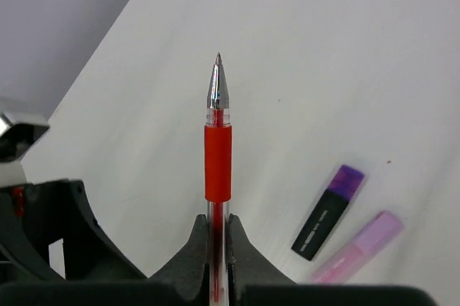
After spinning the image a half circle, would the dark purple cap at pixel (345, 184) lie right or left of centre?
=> left
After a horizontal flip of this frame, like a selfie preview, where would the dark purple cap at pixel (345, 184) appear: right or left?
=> left
